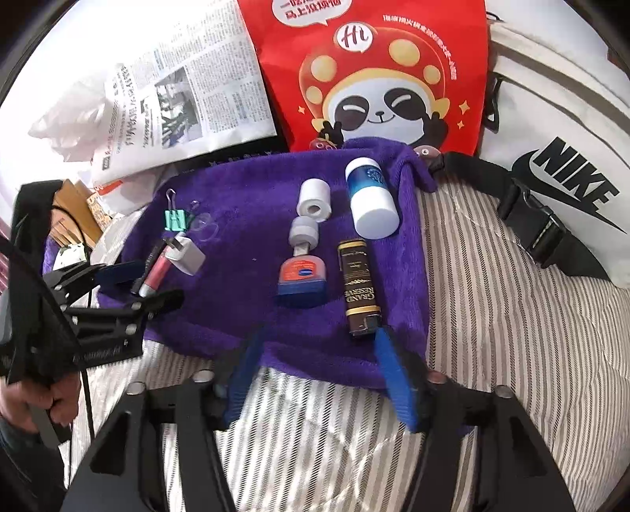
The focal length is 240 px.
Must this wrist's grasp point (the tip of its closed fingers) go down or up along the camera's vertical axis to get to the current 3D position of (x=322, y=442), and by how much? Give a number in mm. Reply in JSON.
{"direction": "down", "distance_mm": 74}

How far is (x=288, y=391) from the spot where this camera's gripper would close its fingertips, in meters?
0.056

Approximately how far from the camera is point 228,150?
283mm

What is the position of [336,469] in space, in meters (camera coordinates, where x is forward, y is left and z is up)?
(0.113, -0.011, -0.126)

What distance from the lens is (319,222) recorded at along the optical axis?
221 mm

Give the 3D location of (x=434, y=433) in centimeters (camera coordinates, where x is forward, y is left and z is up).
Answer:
(5.0, -3.2, -4.6)

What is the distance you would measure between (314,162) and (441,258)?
0.157m

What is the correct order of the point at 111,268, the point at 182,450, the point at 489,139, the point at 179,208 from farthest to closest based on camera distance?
the point at 179,208 > the point at 489,139 > the point at 111,268 > the point at 182,450

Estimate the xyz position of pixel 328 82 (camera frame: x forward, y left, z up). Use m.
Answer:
(0.188, -0.009, 0.182)

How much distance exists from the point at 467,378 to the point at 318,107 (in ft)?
0.900

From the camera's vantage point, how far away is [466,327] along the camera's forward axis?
0.479 ft

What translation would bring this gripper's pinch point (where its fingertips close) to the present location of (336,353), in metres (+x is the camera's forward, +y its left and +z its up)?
(0.024, -0.010, -0.021)

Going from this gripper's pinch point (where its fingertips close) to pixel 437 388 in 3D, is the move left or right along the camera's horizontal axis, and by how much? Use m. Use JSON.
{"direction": "right", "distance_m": 0.039}

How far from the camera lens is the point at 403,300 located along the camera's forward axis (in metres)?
0.137

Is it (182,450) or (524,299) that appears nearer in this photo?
(182,450)

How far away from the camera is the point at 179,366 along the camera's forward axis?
0.567 ft

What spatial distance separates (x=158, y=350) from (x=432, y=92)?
36.2cm

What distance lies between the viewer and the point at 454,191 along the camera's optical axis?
22.0 centimetres

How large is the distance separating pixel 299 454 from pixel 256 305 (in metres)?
0.118

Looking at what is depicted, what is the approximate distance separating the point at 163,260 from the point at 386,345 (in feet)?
0.792

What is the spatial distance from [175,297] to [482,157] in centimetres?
33.5

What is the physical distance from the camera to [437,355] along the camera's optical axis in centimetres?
14.1

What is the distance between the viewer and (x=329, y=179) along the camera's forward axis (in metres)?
0.242

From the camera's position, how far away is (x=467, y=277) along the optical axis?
16.6 cm

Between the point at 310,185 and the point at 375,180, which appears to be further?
the point at 310,185

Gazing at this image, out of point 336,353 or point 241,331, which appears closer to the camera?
point 336,353

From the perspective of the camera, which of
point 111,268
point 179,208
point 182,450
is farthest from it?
point 179,208
